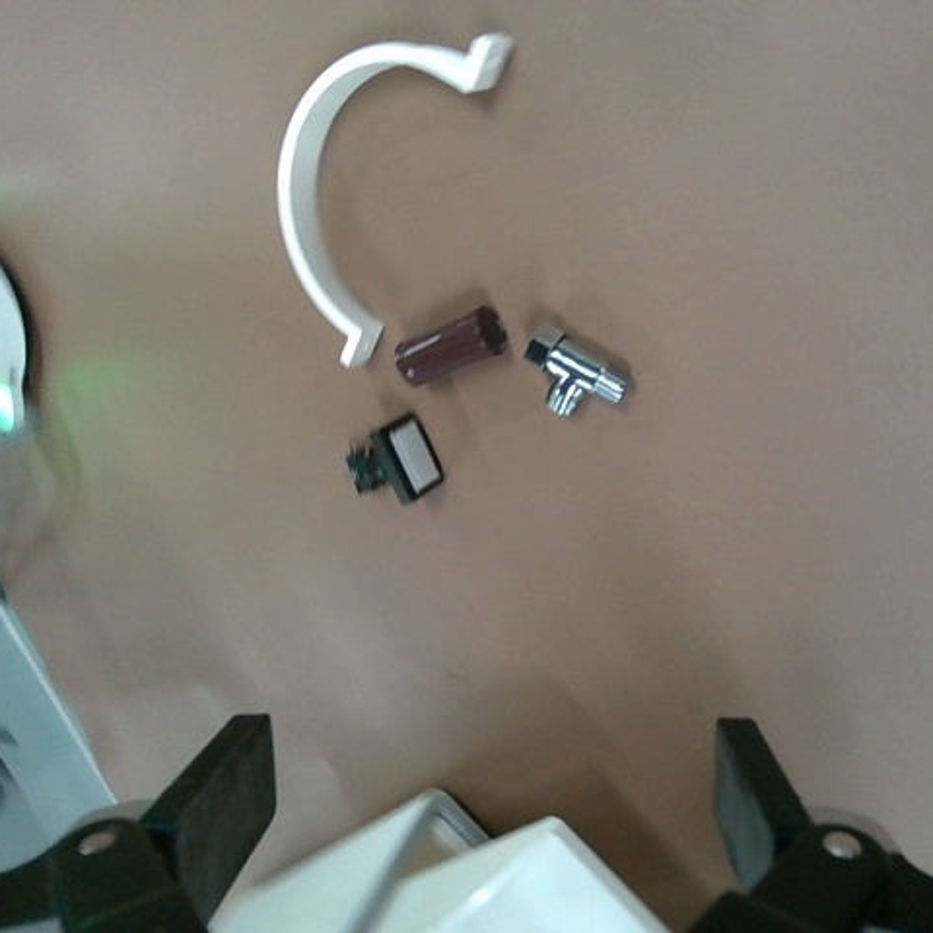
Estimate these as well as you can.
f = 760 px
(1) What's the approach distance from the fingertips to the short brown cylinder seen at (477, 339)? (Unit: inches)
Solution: 10.3 in
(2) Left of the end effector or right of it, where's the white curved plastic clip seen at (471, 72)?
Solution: Left
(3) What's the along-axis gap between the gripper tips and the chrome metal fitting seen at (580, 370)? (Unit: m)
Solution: 0.253 m
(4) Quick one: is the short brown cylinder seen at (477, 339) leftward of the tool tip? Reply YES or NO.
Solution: YES
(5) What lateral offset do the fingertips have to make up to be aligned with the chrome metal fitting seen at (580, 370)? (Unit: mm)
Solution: 31 mm to the right
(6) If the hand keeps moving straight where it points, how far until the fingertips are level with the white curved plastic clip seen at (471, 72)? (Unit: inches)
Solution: 8.8 in
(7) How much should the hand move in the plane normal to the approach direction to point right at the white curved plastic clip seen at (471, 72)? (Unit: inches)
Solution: 0.9 in to the left, then 9.4 in up
